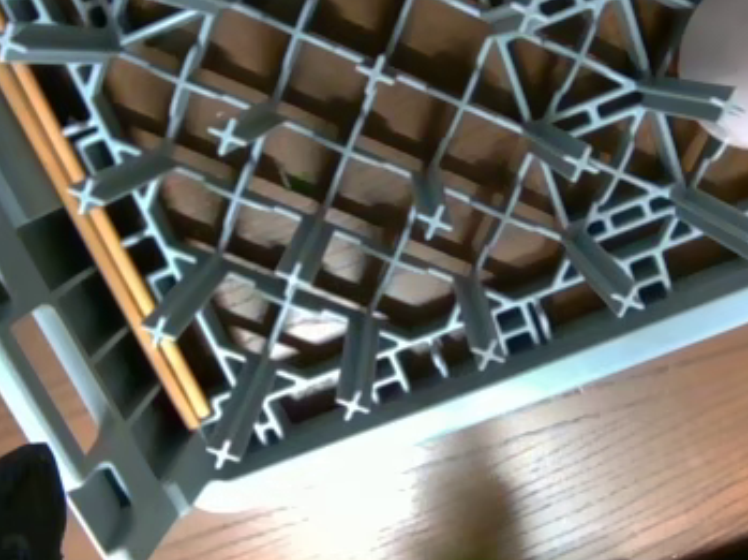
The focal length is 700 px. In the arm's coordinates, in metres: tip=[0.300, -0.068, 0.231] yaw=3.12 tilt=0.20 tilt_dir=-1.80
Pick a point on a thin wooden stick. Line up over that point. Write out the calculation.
Thin wooden stick: at (16, 80)
Going straight down, the gripper lands at: (403, 205)
Gap right in the picture ≈ -0.161 m
Gap up in the picture ≈ 0.057 m
Picture right, in the arm's axes = (cos(yaw), sin(yaw)) = (cos(3.12), sin(3.12)) = (-1.000, 0.022)
Picture up, in the arm's axes = (-sin(yaw), cos(yaw)) = (-0.022, -1.000)
Move = gap right · picture right + gap up · picture up = -0.161 · (-1.000, 0.022) + 0.057 · (-0.022, -1.000) = (0.160, -0.061) m
New position = tip + move = (0.300, -0.068) + (0.160, -0.061) = (0.460, -0.129) m
Distance to move = √(0.160² + (-0.061)²) = 0.171 m
Already lined up (within 0.02 m)? 0.171 ≥ 0.02, so no
